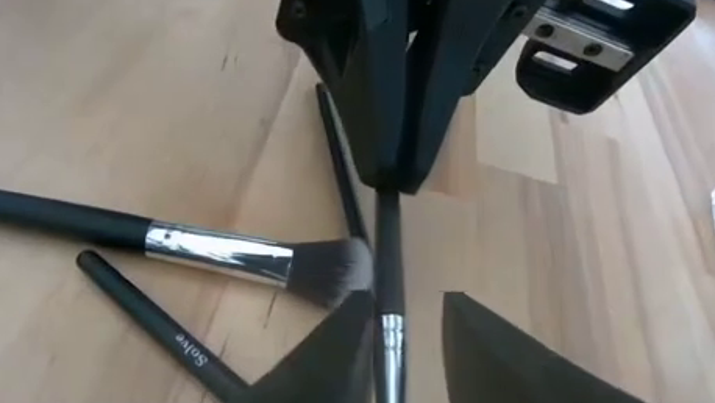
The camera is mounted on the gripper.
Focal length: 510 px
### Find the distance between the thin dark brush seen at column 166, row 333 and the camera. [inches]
6 inches

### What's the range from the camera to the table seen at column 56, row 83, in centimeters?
20 centimeters

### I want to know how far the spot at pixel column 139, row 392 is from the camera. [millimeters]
136 millimeters

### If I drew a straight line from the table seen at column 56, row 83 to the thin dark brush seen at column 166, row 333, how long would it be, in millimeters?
123 millimeters

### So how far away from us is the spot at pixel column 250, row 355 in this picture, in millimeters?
150 millimeters

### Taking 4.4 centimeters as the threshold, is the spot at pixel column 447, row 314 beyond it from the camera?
Yes

